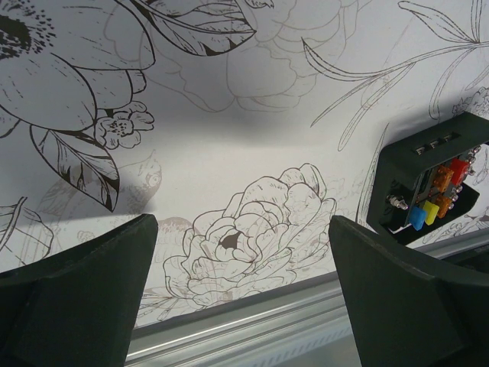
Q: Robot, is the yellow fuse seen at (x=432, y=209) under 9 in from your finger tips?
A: yes
